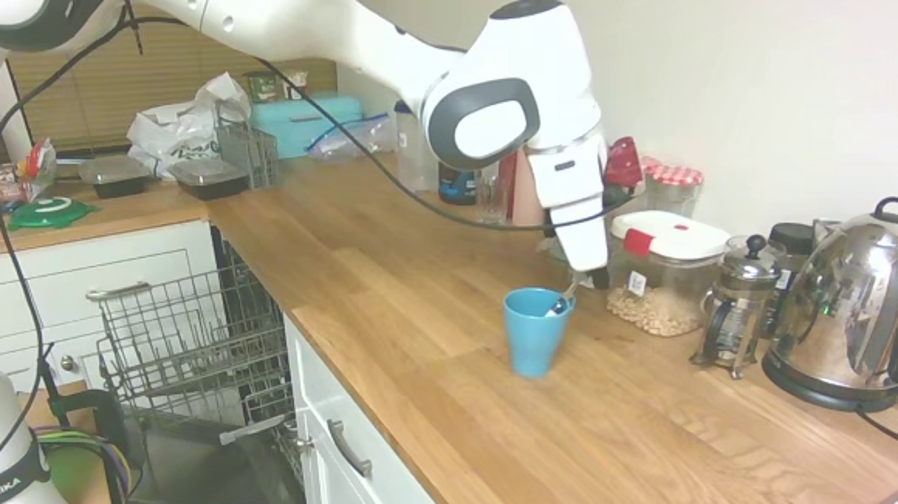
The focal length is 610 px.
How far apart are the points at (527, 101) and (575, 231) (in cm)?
13.6
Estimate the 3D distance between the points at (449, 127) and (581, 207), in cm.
15.4
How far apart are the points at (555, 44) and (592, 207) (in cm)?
15.6
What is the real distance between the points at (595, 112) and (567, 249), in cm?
13.9
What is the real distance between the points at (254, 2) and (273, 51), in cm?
5.0
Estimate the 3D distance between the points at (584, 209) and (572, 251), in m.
0.045
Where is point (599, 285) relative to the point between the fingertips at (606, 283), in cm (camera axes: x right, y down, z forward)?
-1.0, 0.2, -0.8
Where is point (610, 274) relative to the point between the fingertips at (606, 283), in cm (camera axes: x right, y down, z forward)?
-0.2, -1.0, -2.5
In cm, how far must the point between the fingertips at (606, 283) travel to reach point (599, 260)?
14.8
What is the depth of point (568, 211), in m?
0.611
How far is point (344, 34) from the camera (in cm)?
61.6
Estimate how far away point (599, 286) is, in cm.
75.9
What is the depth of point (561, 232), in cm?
61.9
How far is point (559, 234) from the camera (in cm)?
62.0
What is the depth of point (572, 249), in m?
0.626
